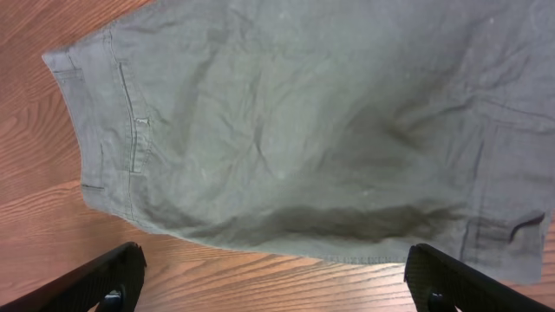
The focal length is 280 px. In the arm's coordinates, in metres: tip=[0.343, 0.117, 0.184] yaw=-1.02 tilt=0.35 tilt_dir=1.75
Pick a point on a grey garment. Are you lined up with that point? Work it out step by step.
Grey garment: at (324, 129)
Where the gripper would land: (340, 134)
Error right in the image ≈ -0.015 m
Error up in the image ≈ 0.004 m
Image right, in the arm's axes = (cos(yaw), sin(yaw)) = (cos(-1.02), sin(-1.02)) = (0.523, -0.852)
Image up, in the arm's axes = (-sin(yaw), cos(yaw)) = (0.852, 0.523)
Move = error right · image right + error up · image up = -0.015 · (0.523, -0.852) + 0.004 · (0.852, 0.523) = (-0.004, 0.015) m
Target = tip + move = (0.343, 0.117) + (-0.004, 0.015) = (0.339, 0.132) m
Distance to move = √((-0.004)² + 0.015²) = 0.016 m
Lined up (within 0.02 m)? 0.016 < 0.02, so yes
